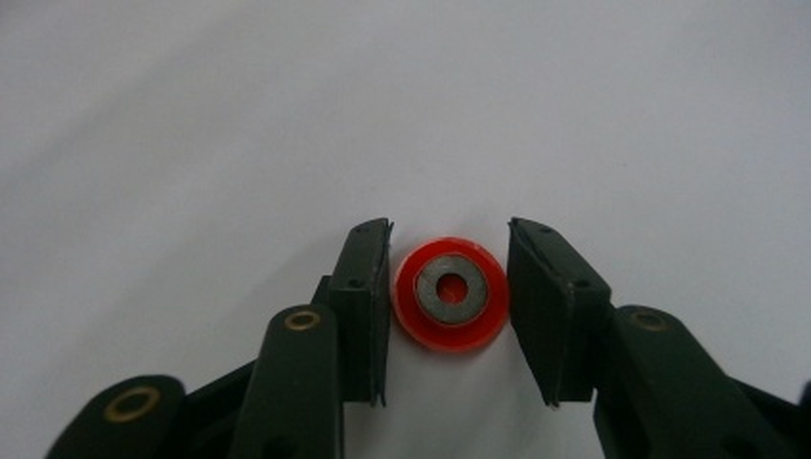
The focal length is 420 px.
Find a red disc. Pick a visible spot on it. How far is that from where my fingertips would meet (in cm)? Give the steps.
Where the fingertips would meet: at (441, 257), depth ≈ 11.4 cm
Red disc: at (446, 337), depth ≈ 10.4 cm
Forward = object depth - fingertip depth = 10.4 - 11.4 = -1.0 cm
Right of the fingertips ≈ 0.1 cm
Down from the fingertips ≈ 1.9 cm
Distance = √(forward² + right² + down²) = √((-1.0)² + 0.1² + 1.9²) = 2.1 cm
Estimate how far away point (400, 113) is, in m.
0.13
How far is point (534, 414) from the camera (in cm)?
10.1
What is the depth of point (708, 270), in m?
0.12
